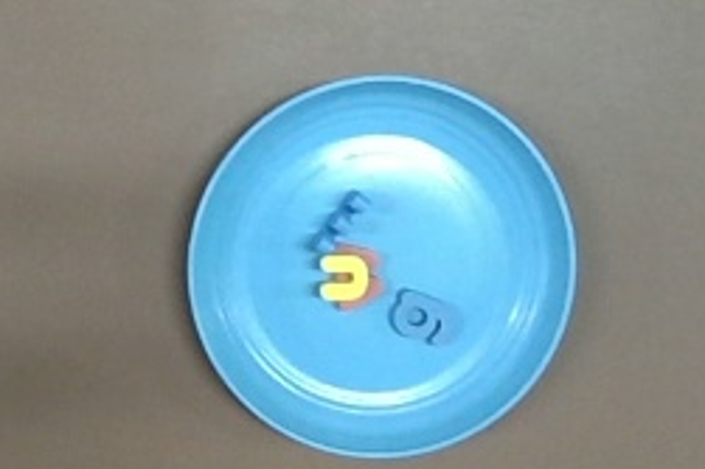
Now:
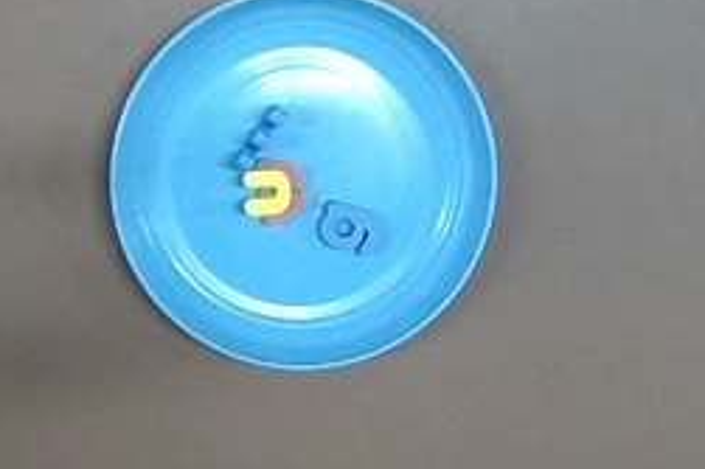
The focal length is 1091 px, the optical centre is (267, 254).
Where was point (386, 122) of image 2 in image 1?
[465, 213]
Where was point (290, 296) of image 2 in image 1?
[359, 382]
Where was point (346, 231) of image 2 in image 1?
[419, 320]
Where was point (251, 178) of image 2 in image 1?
[328, 262]
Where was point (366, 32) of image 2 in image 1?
[452, 123]
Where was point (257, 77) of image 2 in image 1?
[339, 161]
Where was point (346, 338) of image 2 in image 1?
[413, 427]
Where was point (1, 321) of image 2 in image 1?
[65, 390]
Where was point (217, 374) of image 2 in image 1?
[279, 456]
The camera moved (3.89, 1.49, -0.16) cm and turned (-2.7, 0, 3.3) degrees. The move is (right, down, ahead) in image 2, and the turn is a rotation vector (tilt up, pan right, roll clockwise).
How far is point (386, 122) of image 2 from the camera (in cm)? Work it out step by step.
Same point in image 1: (465, 213)
Lens distortion: small
Corrected for the turn = (465, 213) rotated by (2.7, 0, -3.3) degrees = (461, 150)
Disparity in x = 461 - 386 = 75 px
Pixels from centre = 461 - 267 = 194 px
Depth = (focal length * move right - pixels from centre * move ahead) / disparity = (1091 * 3.89 - 194 * (-0.16)) / 75 = (4243.99 - (-31.04)) / 75 = 4275.03 / 75 = 57.0 cm
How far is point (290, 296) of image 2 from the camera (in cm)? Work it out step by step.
Same point in image 1: (359, 382)
Lens distortion: small
Corrected for the turn = (359, 382) rotated by (2.7, 0, -3.3) degrees = (364, 325)
Disparity in x = 364 - 290 = 74 px
Pixels from centre = 364 - 267 = 97 px
Depth = (focal length * move right - pixels from centre * move ahead) / disparity = (1091 * 3.89 - 97 * (-0.16)) / 74 = (4243.99 - (-15.52)) / 74 = 4259.51 / 74 = 57.6 cm
